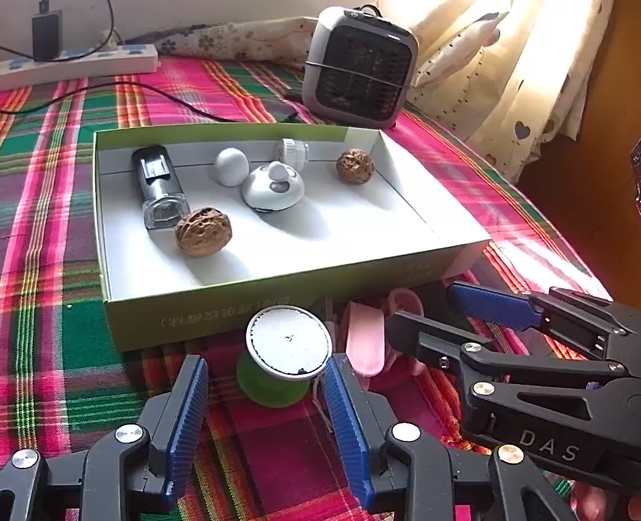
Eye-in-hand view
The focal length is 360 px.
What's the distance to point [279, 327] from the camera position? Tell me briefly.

The camera is 13.6cm from point [279, 327].

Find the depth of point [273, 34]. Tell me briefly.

About 47.0cm from the camera.

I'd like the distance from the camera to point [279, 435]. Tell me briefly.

Estimated at 13.5cm.

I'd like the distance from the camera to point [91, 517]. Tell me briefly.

Its depth is about 4.2cm.

